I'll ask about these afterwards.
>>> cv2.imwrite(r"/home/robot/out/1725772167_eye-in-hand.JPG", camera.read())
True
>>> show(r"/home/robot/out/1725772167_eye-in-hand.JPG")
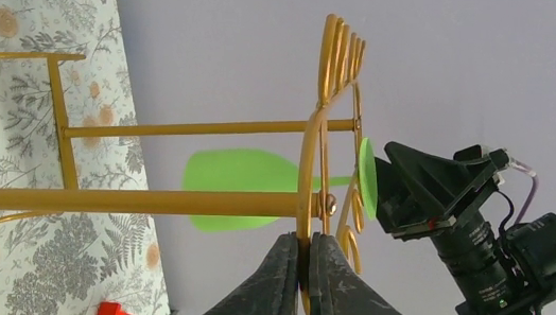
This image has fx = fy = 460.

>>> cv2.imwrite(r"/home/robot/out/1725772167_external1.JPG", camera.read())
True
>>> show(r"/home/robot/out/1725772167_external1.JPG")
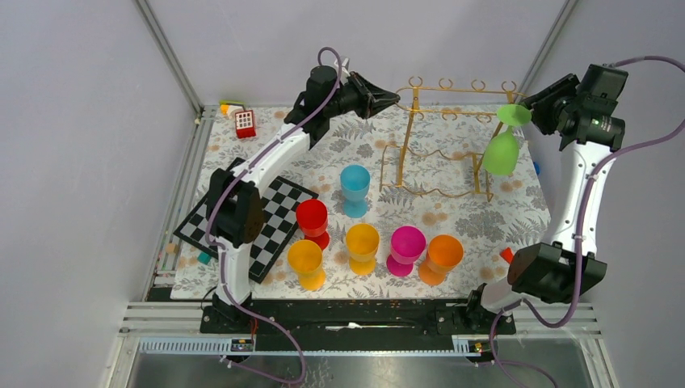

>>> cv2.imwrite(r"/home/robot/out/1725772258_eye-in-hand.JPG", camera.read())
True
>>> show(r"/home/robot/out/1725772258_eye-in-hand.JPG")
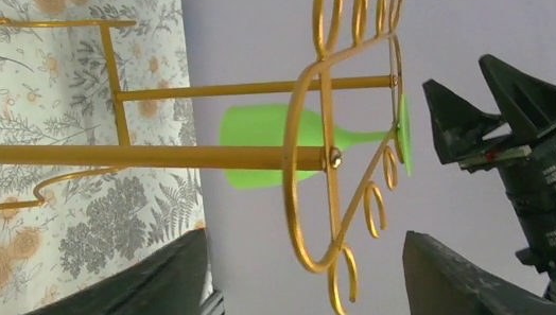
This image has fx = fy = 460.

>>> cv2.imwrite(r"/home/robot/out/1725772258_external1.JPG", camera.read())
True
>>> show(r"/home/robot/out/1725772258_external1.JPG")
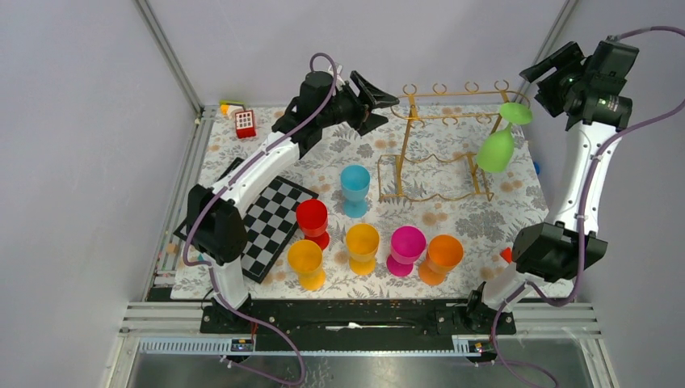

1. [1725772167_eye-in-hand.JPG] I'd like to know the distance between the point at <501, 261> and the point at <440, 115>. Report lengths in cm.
25.3 centimetres.
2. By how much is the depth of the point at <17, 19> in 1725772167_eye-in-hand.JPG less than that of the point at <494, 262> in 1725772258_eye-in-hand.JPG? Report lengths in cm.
17.6 centimetres.
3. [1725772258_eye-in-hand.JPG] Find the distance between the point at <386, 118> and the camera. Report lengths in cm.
66.2 centimetres.
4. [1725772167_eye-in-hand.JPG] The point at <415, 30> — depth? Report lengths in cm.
60.5 centimetres.
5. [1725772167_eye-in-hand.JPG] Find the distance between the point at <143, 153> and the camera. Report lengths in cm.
72.5 centimetres.
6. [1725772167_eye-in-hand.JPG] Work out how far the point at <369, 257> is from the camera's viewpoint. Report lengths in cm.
71.0 centimetres.
